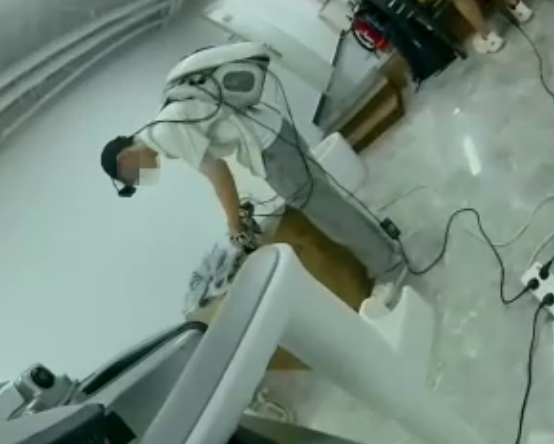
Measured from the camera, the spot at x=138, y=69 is 2.49 m away.
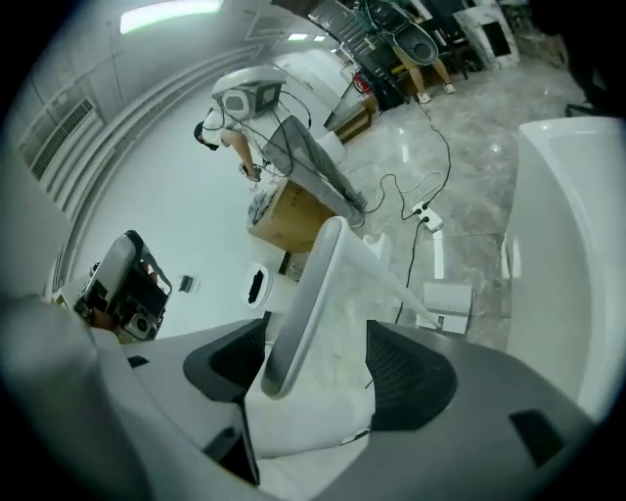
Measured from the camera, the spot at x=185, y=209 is 1.25 m away.
